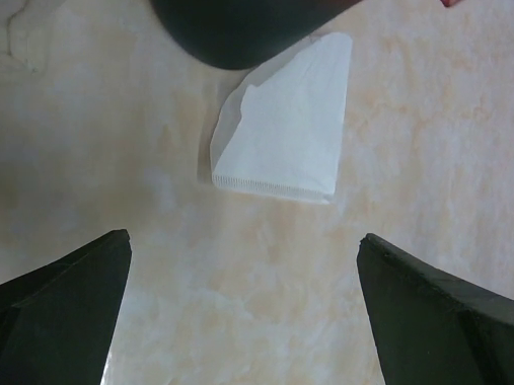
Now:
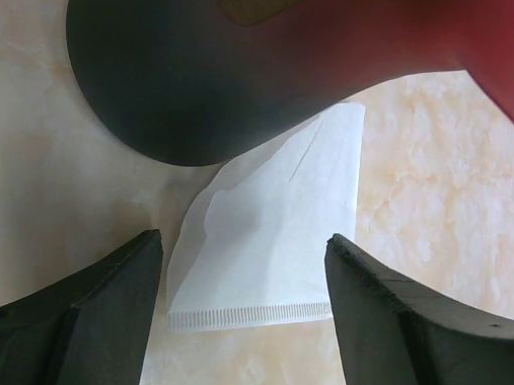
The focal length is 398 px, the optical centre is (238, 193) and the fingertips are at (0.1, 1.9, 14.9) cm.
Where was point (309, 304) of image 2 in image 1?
[307, 190]
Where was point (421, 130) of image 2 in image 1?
[395, 67]
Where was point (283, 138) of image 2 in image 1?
[294, 51]
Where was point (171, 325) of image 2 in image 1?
[215, 183]
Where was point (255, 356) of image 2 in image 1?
[268, 222]
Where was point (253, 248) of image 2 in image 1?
[270, 136]
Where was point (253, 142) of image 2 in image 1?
[274, 48]
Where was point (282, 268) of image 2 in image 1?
[289, 157]
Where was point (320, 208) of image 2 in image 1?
[318, 114]
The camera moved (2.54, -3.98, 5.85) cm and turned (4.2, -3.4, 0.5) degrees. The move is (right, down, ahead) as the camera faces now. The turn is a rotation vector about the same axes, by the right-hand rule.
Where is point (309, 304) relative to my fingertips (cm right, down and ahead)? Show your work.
Same point in image 1: (307, 190)
Lens distortion: small
With the camera's turn undone = (307, 190) rotated by (-4.2, 3.4, -0.5) degrees = (332, 219)
Parallax in y = 219 - 304 = -85 px
Pixels from centre = 219 - 193 = 26 px
Depth = (focal length * move down - pixels from centre * move ahead) / parallax = (398 * (-3.98) - 26 * 5.85) / (-85) = (-1584.04 - 152.1) / (-85) = -1736.14 / (-85) = 20.4 cm
Right of the camera = (x - centre x) * depth / focal length = (309 - 238) * 20.4 / 398 = 3.6 cm
Down from the camera = (y - centre y) * depth / focal length = (304 - 193) * 20.4 / 398 = 5.7 cm
From the fingertips = (right, down, depth) - fingertips = (3.6, 5.7, 20.4) - (0.1, 1.9, 14.9) = (3.5, 3.8, 5.5) cm
Between the fingers? no
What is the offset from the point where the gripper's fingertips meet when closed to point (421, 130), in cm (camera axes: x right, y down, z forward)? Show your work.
Same point in image 1: (395, 67)
Lens distortion: small
With the camera's turn undone = (395, 67) rotated by (-4.2, 3.4, -0.5) degrees = (418, 94)
Parallax in y = 94 - 130 = -36 px
Pixels from centre = 94 - 193 = -99 px
Depth = (focal length * move down - pixels from centre * move ahead) / parallax = (398 * (-3.98) - (-99) * 5.85) / (-36) = (-1584.04 - (-579.15)) / (-36) = -1004.89 / (-36) = 27.9 cm
Right of the camera = (x - centre x) * depth / focal length = (421 - 238) * 27.9 / 398 = 12.8 cm
Down from the camera = (y - centre y) * depth / focal length = (130 - 193) * 27.9 / 398 = -4.4 cm
From the fingertips = (right, down, depth) - fingertips = (12.8, -4.4, 27.9) - (0.1, 1.9, 14.9) = (12.7, -6.3, 13.0) cm
Between the fingers? no
